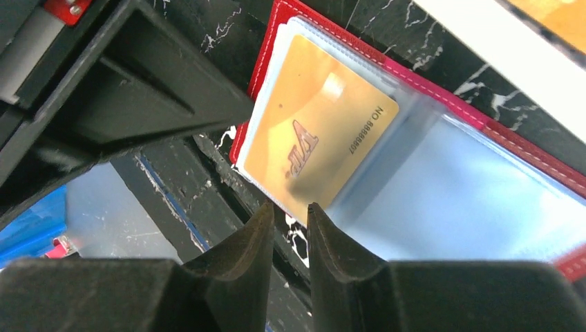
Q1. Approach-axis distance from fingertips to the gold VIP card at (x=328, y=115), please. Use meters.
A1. Around 0.022 meters

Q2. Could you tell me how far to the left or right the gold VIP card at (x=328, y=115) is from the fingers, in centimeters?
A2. 1.8 centimeters to the right

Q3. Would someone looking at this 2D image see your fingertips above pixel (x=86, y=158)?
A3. No

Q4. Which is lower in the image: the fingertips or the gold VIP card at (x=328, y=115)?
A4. The fingertips

